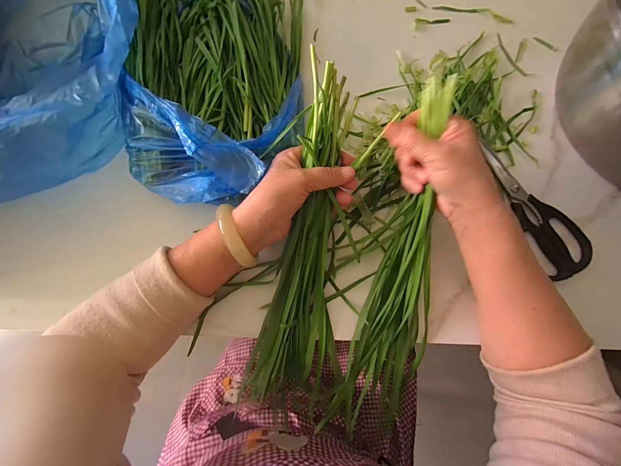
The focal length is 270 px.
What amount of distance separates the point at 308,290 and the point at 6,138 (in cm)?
32.8

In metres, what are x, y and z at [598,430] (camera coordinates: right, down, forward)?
(0.248, 0.170, 0.234)

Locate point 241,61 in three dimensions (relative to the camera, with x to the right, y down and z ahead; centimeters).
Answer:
(-8.8, -21.9, 34.8)

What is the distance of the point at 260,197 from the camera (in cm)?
25.8

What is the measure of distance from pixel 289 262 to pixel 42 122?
10.98 inches

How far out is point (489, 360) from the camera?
0.296 m

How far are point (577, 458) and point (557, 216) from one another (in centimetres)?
25.9

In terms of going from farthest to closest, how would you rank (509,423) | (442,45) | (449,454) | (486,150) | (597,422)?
(449,454)
(442,45)
(486,150)
(509,423)
(597,422)

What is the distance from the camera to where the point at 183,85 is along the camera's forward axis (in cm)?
33.1

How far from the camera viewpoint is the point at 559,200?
0.359 metres

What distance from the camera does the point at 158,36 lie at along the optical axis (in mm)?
349

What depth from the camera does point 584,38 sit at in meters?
0.341

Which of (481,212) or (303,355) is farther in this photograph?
(303,355)

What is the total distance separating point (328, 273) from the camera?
326 millimetres

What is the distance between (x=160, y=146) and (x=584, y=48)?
53.0 cm

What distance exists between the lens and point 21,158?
0.901ft

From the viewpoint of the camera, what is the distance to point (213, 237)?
10.36 inches

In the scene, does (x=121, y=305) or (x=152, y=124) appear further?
(x=152, y=124)

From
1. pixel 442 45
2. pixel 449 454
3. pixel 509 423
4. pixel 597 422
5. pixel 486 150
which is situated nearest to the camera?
pixel 597 422

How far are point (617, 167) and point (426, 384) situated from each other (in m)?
0.918

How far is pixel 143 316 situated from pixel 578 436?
1.297 ft

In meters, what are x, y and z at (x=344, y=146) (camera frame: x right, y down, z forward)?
(0.046, -0.117, 0.368)
